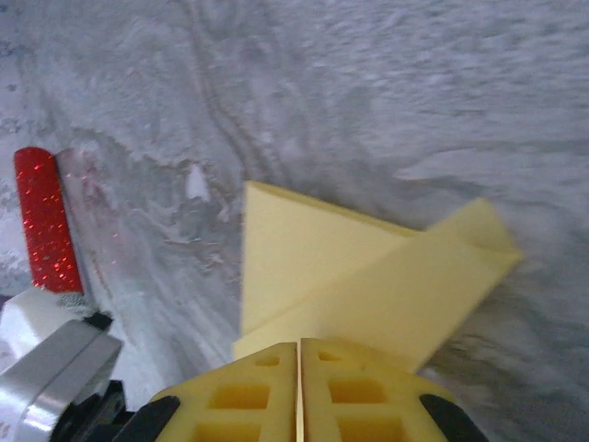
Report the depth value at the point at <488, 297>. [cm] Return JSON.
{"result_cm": 8.0}
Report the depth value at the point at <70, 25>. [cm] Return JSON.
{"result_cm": 31.4}
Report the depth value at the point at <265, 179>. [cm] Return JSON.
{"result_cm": 13.5}
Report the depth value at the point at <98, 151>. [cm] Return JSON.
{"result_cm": 28.8}
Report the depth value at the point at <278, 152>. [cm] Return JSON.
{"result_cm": 12.8}
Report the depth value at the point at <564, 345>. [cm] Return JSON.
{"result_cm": 7.1}
